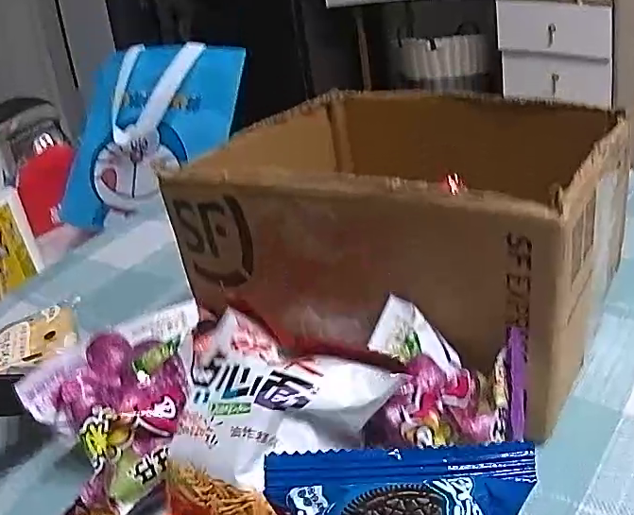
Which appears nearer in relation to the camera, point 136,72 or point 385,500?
point 385,500

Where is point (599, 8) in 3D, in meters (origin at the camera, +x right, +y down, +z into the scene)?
(0.801, -0.831, 1.537)

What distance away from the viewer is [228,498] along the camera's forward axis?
0.179 meters

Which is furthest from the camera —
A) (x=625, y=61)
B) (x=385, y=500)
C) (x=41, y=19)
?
(x=41, y=19)

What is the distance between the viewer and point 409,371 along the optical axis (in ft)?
0.706

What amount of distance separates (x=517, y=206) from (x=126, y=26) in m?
3.254

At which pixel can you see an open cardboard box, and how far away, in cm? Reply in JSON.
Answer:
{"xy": [375, 231], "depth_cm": 23.8}

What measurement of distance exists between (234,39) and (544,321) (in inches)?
99.86

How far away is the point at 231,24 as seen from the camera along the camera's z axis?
2445 mm

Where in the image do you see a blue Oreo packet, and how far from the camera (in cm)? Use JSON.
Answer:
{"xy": [422, 495], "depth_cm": 10.7}

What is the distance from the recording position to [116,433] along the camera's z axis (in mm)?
235

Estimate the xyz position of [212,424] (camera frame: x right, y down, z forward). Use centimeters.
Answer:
(-3.8, 5.7, 19.6)

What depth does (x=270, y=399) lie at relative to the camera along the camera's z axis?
19.3 cm

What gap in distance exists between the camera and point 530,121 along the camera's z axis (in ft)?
1.109

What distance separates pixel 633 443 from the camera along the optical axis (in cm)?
22.4

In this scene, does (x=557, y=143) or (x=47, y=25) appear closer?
(x=557, y=143)

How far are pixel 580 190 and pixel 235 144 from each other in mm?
215

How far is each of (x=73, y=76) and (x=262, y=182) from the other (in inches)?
145.76

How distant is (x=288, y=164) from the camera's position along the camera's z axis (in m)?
0.393
